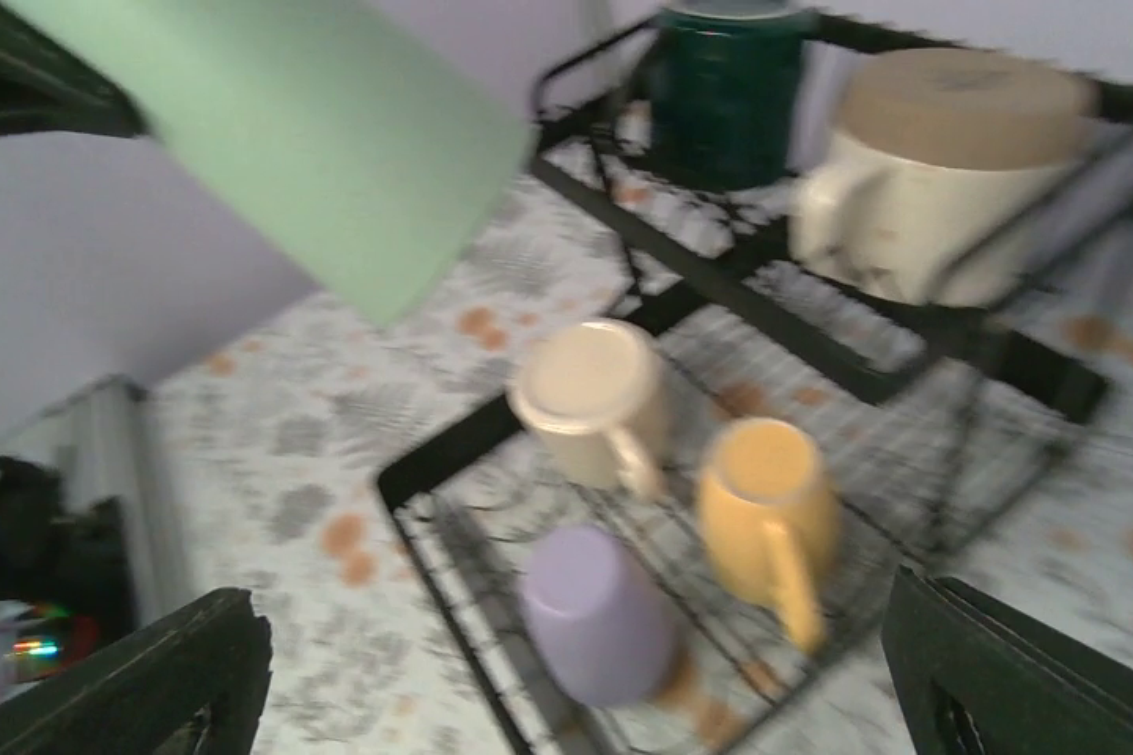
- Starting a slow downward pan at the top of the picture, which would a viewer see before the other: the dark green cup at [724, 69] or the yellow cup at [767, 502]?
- The dark green cup
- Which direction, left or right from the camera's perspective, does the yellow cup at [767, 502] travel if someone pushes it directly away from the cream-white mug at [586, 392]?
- Right
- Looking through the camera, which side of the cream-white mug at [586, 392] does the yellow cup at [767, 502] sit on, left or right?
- Right
